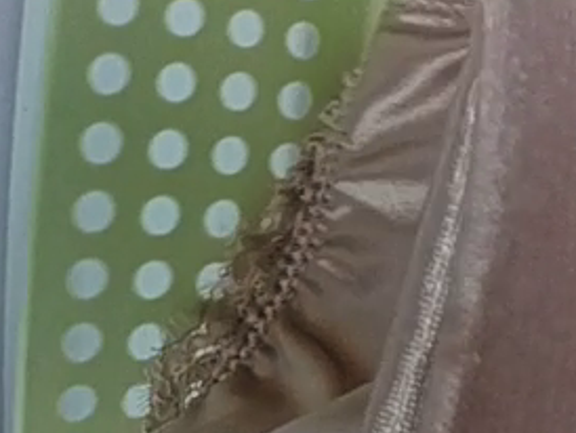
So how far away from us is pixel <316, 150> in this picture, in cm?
17.4cm.
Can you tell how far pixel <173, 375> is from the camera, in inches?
6.5in.
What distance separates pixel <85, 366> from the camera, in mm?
155mm.
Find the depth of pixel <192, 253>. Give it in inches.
6.4in.
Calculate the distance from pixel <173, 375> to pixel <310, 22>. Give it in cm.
9.1cm.
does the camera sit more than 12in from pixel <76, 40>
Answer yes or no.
No.
